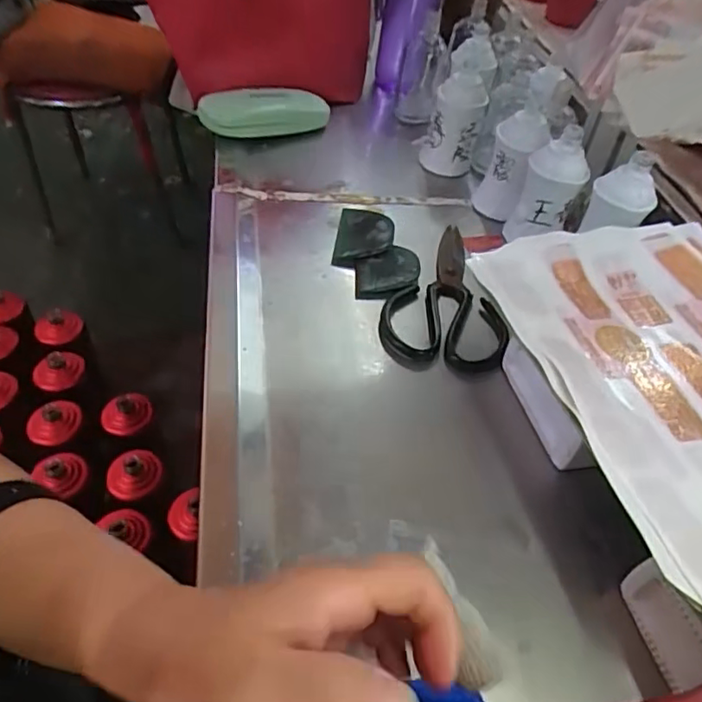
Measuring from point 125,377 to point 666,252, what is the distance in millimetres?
998

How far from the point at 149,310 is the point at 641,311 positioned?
54.08 inches

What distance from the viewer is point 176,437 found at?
1.00m

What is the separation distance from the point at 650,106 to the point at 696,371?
21.9 cm

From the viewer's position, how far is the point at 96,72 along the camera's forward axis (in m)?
1.27

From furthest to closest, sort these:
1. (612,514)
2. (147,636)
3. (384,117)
(384,117) > (612,514) > (147,636)

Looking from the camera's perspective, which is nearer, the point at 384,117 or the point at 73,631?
the point at 73,631

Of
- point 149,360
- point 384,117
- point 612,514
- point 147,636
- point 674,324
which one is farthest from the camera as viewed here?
point 149,360

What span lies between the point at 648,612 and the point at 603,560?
43mm

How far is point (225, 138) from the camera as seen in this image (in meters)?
0.64

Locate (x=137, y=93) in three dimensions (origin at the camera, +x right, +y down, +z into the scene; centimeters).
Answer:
(-43.9, -52.8, 120.1)

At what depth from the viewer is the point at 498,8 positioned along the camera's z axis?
849mm

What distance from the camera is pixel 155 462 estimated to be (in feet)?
2.72

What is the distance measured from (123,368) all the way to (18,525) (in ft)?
3.25

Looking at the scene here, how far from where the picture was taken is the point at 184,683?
0.21 metres

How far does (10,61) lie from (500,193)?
51.34 inches

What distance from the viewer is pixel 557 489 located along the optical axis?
0.41 meters

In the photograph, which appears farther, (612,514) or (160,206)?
(160,206)

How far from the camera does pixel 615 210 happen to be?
1.730ft

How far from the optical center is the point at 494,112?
0.66 metres

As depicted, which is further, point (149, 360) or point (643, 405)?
point (149, 360)

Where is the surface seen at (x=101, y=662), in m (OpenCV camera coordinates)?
(-0.094, 0.118, 0.221)

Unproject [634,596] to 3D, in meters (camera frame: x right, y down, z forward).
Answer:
(0.163, 0.142, 0.337)
